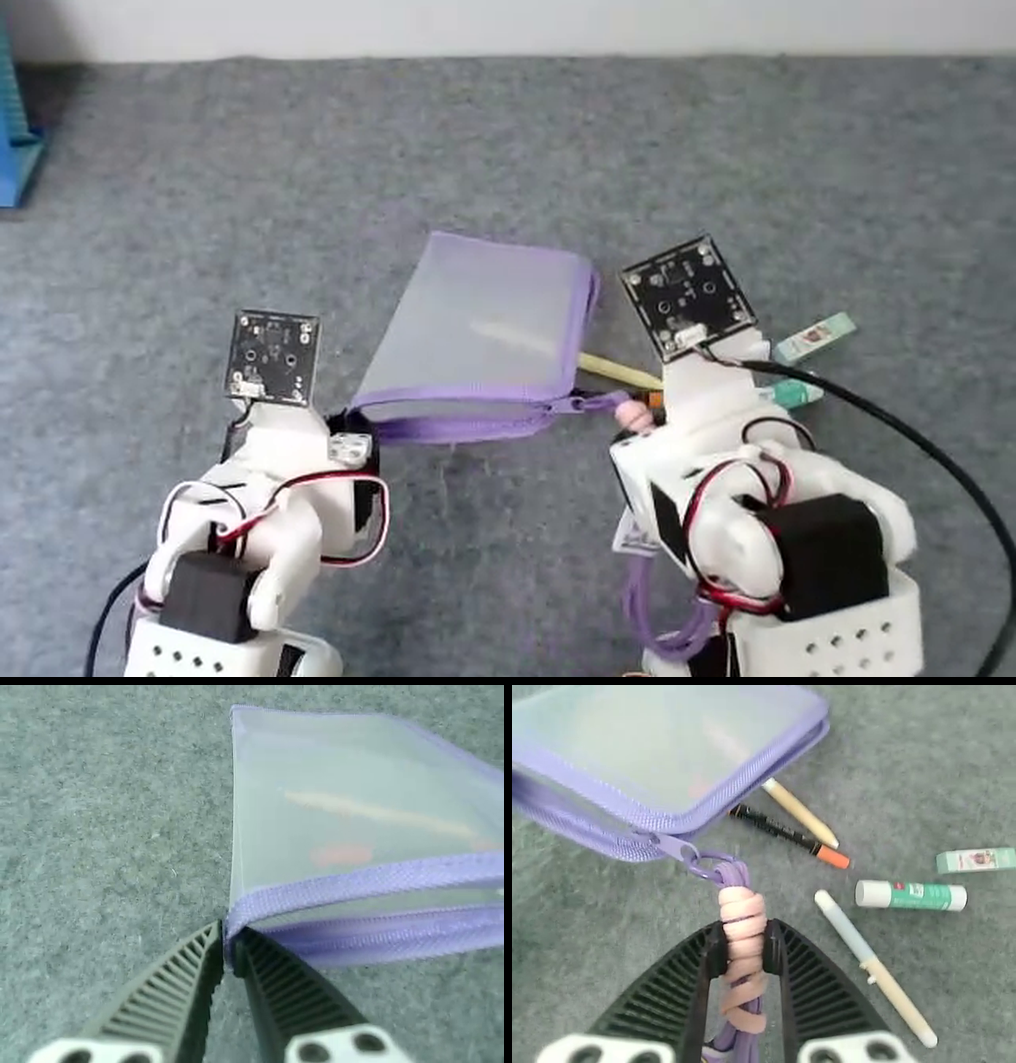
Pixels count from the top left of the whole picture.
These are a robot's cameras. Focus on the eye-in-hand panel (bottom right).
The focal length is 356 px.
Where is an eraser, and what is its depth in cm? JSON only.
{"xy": [977, 859], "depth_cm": 27.4}
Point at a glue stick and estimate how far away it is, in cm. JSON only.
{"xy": [909, 894], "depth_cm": 26.1}
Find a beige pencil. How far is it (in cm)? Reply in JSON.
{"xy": [799, 814], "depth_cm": 27.6}
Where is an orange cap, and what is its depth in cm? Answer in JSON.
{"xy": [834, 857], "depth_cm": 27.3}
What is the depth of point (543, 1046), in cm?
24.9
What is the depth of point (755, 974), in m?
0.129
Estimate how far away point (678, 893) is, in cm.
26.9
